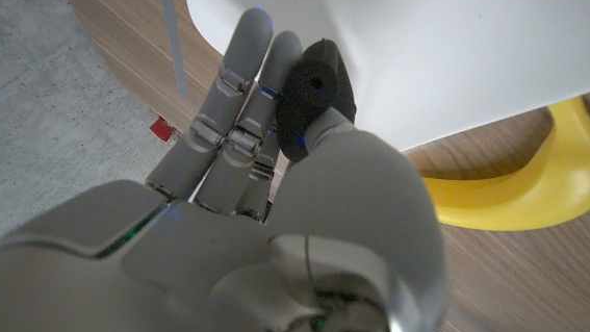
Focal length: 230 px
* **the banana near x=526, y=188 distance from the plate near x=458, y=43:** 9.8 centimetres.
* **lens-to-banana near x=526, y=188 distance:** 15.0 centimetres.
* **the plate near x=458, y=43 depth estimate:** 12.1 centimetres.
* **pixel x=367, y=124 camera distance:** 19.5 centimetres.
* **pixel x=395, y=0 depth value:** 12.2 centimetres.
